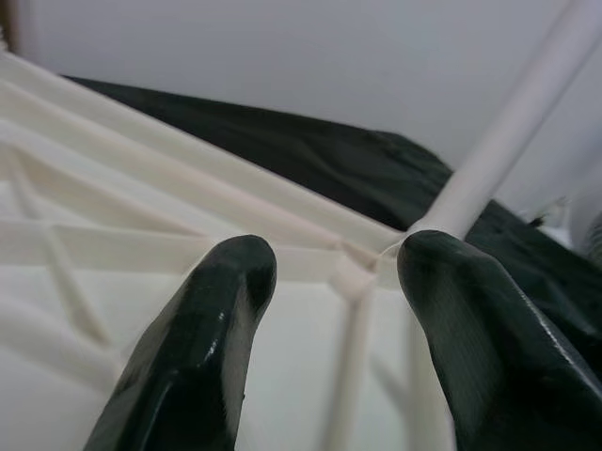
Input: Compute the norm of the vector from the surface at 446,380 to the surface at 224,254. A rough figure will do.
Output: About 2 inches.
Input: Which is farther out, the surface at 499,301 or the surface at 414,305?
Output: The surface at 414,305.
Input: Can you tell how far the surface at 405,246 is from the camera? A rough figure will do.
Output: About 4 inches.
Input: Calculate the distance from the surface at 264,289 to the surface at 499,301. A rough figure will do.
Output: About 2 inches.
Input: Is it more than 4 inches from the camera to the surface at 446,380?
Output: No.
